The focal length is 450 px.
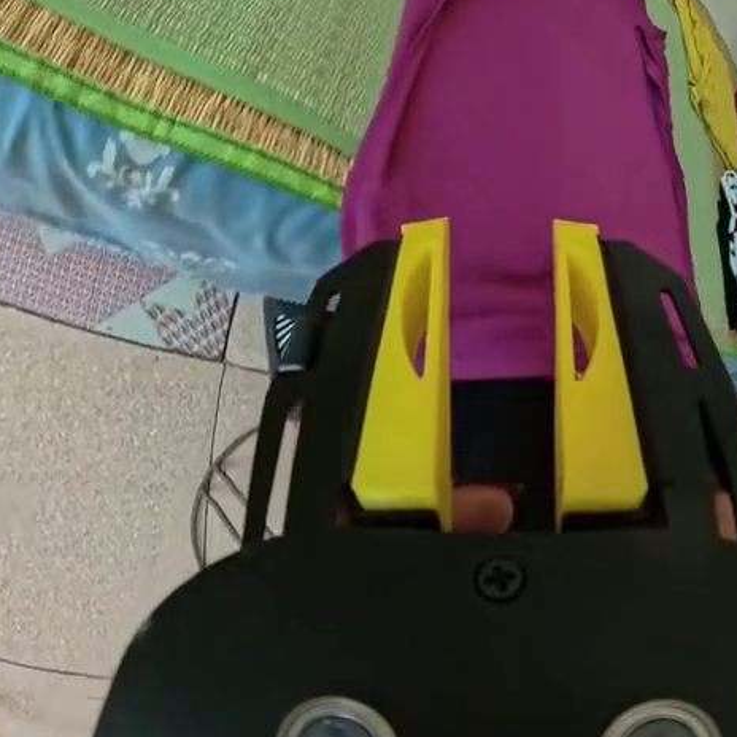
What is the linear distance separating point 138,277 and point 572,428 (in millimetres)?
747

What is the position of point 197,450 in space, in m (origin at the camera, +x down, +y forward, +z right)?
(0.146, 0.764, -0.293)

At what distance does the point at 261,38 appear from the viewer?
0.646 feet

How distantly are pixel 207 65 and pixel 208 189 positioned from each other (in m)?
0.064

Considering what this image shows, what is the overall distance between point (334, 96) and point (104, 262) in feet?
1.927

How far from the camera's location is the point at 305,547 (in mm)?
64

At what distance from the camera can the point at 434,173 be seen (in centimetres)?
26.1

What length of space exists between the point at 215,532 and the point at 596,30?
0.963 metres

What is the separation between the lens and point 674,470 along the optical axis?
61 mm

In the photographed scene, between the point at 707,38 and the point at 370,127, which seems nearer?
the point at 370,127

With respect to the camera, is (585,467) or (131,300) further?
(131,300)

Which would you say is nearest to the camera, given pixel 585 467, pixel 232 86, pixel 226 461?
pixel 585 467

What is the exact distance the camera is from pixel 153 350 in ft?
2.335

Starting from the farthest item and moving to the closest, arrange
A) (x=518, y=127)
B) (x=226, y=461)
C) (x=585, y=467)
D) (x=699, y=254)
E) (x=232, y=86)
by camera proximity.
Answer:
(x=226, y=461) → (x=699, y=254) → (x=518, y=127) → (x=232, y=86) → (x=585, y=467)

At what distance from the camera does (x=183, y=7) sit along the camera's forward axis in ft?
0.573

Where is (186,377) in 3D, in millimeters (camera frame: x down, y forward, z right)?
(26, 743, -304)

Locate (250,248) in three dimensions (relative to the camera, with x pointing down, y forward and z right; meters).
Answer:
(-0.075, 0.290, -0.081)

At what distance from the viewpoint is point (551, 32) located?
1.057 feet

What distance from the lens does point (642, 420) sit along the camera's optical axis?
2.66 inches

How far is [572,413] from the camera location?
7.2cm

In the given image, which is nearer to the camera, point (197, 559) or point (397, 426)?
point (397, 426)

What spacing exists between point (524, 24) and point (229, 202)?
31.0 centimetres

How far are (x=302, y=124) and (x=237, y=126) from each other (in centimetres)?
3.6
